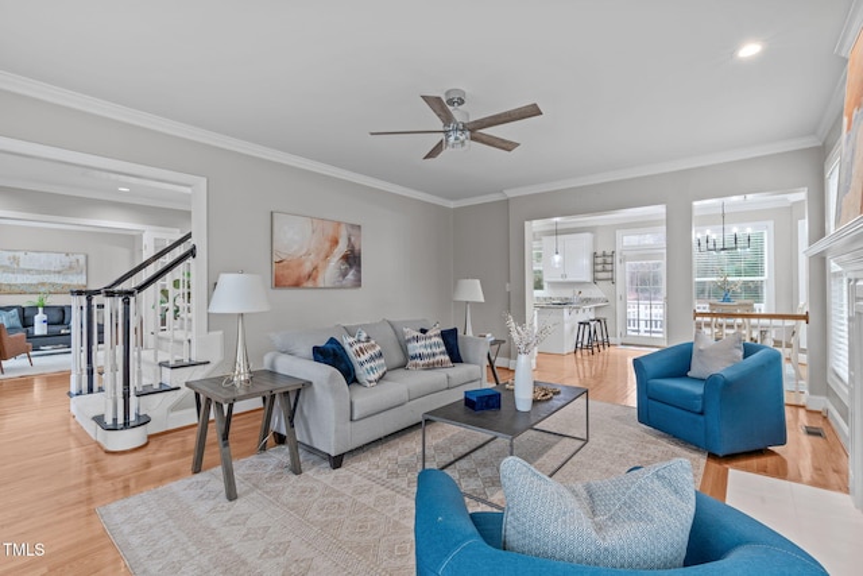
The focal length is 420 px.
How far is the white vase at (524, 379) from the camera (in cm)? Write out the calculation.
Opposite edges: (525, 354), (522, 412)
Physical size ≈ 38.4 cm
Size in pixels = sqrt((525 - 522)^2 + (412 - 354)^2) = 58 px
Depth = focal length * physical size / size in pixels = 420 * 38.4 / 58 = 278.1 cm
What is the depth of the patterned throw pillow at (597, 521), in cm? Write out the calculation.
Opposite edges: (503, 512), (695, 513)
Physical size ≈ 37.1 cm
Size in pixels = sqrt((695 - 503)^2 + (513 - 512)^2) = 192 px
Depth = focal length * physical size / size in pixels = 420 * 37.1 / 192 = 81.2 cm
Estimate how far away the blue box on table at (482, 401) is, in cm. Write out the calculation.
Opposite edges: (463, 400), (501, 398)
Physical size ≈ 25.1 cm
Size in pixels = sqrt((501 - 463)^2 + (400 - 398)^2) = 38 px
Depth = focal length * physical size / size in pixels = 420 * 25.1 / 38 = 277.4 cm
